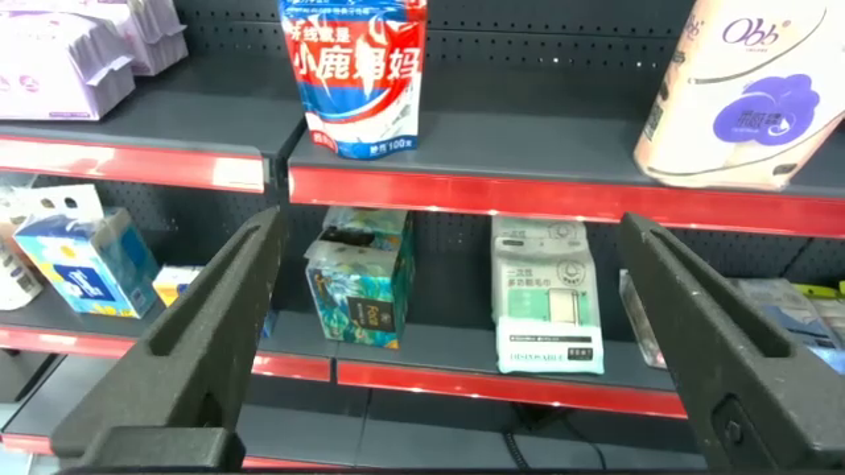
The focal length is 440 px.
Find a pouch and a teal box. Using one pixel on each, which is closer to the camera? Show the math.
Pouch: pixel (353, 73), depth ≈ 46.1 cm
Teal box: pixel (359, 276), depth ≈ 69.0 cm
Depths: 46.1 < 69.0
Answer: pouch
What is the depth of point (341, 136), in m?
0.50
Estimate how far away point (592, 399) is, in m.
0.74
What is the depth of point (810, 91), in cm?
36.9
